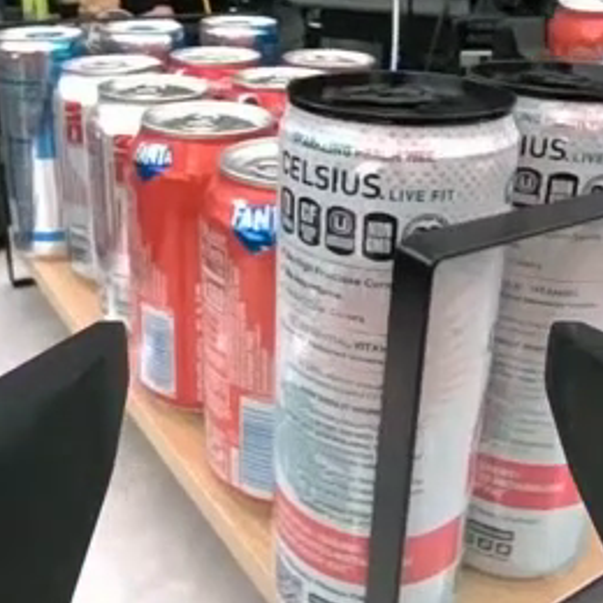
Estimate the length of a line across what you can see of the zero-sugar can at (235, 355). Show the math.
Physical size ≈ 12.0 cm
Endpoints: (234, 485), (239, 144)
Apparent size = √((239 − 234)² + (485 − 144)²) = 341 px
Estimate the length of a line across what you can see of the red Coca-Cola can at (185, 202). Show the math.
Physical size ≈ 12.5 cm
Endpoints: (139, 382), (211, 103)
Apparent size = √((211 − 139)² + (382 − 103)²) = 288 px
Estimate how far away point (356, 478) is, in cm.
18.9
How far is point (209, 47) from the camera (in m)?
0.481
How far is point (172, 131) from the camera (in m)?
0.282
